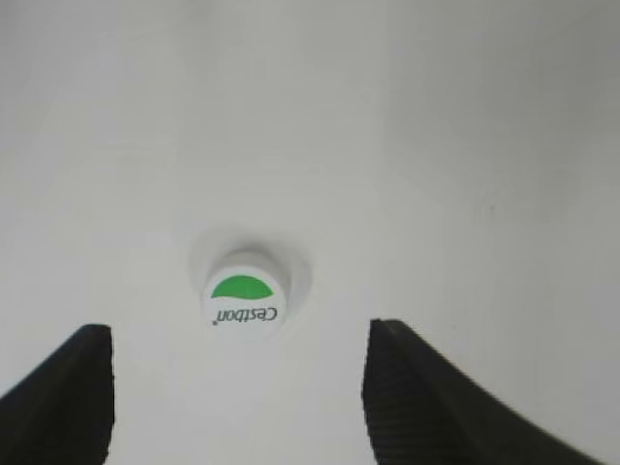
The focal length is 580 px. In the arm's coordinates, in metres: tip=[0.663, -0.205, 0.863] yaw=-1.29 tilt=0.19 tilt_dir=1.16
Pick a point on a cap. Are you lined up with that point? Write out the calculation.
Cap: pixel (245, 299)
Spot straight below the gripper: (265, 264)
Error right in the image ≈ -0.006 m
Error up in the image ≈ -0.011 m
Image right, in the arm's axes = (cos(yaw), sin(yaw)) = (cos(-1.29), sin(-1.29)) = (0.277, -0.961)
Image up, in the arm's axes = (-sin(yaw), cos(yaw)) = (0.961, 0.277)
Move = error right × image right + error up × image up = -0.006 × (0.277, -0.961) + (-0.011) × (0.961, 0.277) = (-0.012, 0.003) m
Target = tip + move = (0.663, -0.205) + (-0.012, 0.003) = (0.651, -0.202) m
Length of the move = √((-0.012)² + 0.003²) = 0.012 m
Lined up (within 0.02 m)? 0.012 < 0.02, so yes
